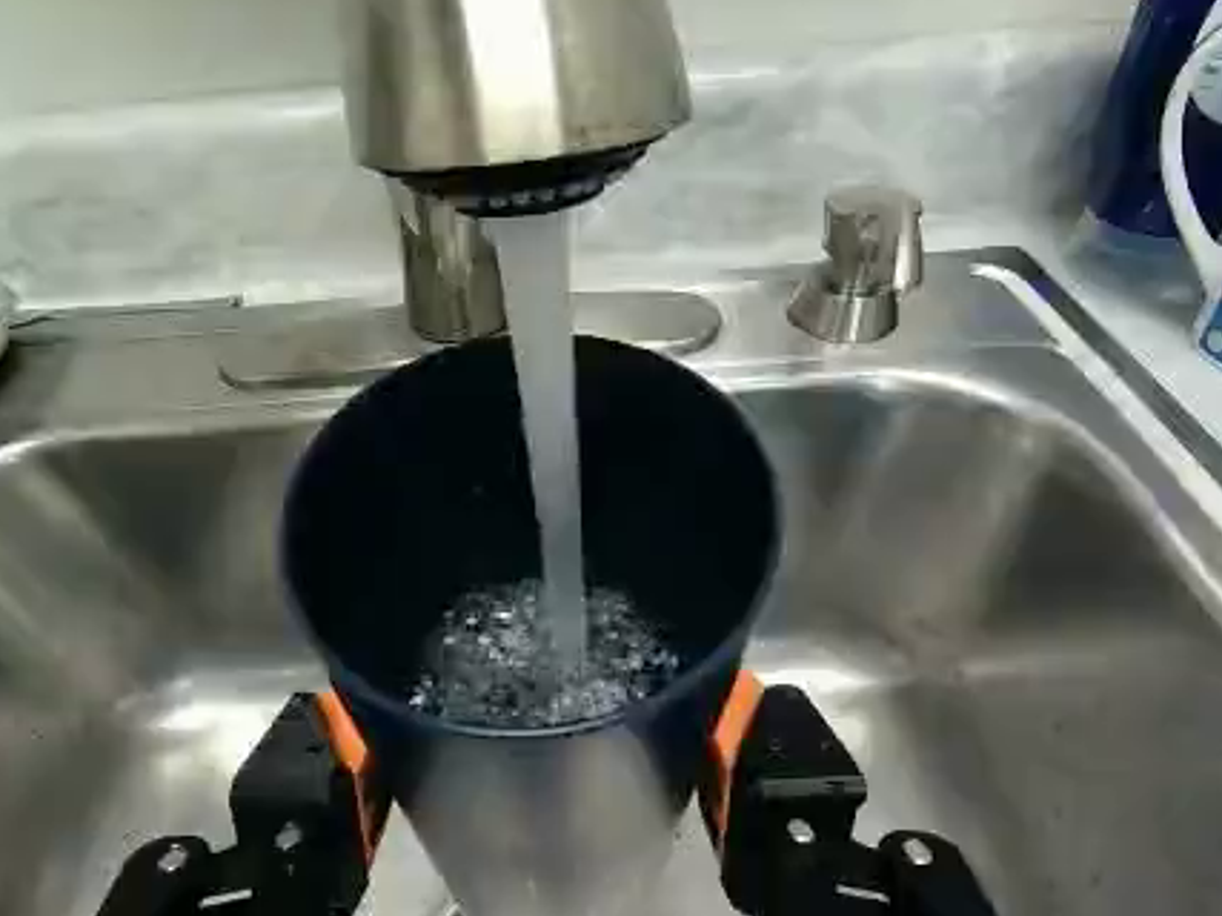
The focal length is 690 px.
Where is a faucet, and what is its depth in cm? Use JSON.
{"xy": [516, 64], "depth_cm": 9.2}
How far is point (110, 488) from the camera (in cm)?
35.3
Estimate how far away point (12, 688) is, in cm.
35.4
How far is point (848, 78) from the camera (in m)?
0.346
